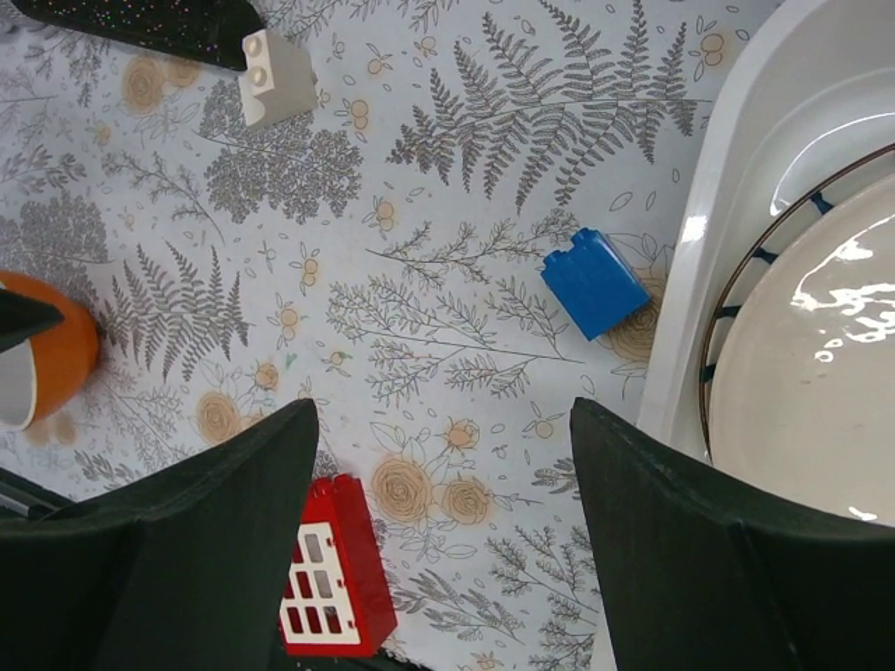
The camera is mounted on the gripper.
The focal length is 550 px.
Which side of the image, right or left, is farther from the blue block @ 592,280?

Left.

Does the blue block @ 592,280 fall inside the left half of the frame?

No.

